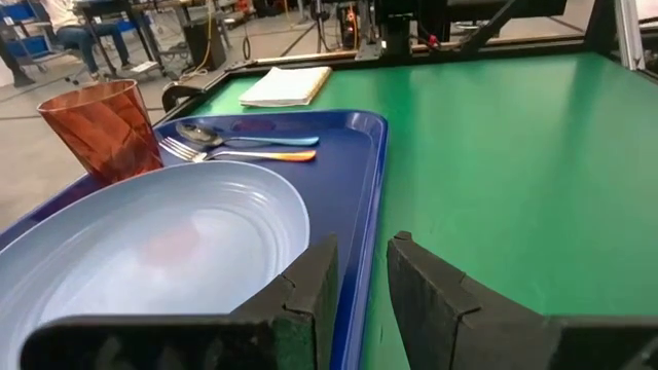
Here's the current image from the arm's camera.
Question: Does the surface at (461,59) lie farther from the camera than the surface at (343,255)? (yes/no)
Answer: Yes

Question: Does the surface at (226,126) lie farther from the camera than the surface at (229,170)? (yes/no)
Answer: Yes

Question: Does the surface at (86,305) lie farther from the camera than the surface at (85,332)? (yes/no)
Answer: Yes

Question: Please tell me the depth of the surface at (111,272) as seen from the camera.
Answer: Around 0.286 meters.

